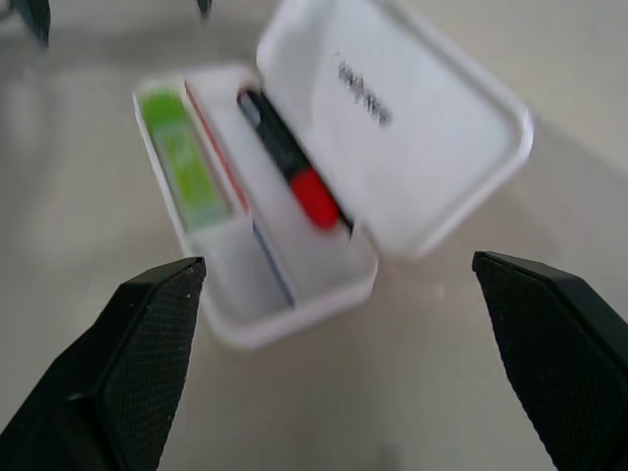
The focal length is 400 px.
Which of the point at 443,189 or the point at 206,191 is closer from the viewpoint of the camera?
the point at 443,189

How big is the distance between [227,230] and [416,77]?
12.7 cm

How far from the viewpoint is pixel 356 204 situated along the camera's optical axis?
218 mm

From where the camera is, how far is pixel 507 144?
16.3cm

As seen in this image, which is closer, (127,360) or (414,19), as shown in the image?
(127,360)

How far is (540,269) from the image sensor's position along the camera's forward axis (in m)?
0.080

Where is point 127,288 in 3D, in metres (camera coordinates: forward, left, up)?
(0.073, 0.034, -0.010)

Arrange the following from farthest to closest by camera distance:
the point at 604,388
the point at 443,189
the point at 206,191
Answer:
1. the point at 206,191
2. the point at 443,189
3. the point at 604,388

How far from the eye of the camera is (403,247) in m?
0.193

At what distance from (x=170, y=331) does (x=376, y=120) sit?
0.167 m

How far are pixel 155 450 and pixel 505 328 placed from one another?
7.3 cm

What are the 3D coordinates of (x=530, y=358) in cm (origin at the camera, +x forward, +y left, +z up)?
(7.6, -4.2, -2.4)

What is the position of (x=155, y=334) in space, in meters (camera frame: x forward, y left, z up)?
(0.070, 0.028, -0.018)

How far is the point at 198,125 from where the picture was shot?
27.0 cm

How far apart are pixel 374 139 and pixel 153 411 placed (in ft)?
0.576

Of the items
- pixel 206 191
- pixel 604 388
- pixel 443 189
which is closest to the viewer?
pixel 604 388

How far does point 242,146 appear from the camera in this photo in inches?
10.37

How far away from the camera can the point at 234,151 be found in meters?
0.260

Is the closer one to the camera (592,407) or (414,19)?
(592,407)

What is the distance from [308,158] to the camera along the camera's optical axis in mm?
239

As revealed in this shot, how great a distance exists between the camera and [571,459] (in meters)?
0.065

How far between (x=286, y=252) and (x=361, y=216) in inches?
1.79

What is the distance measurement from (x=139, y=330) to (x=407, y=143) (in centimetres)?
16.4
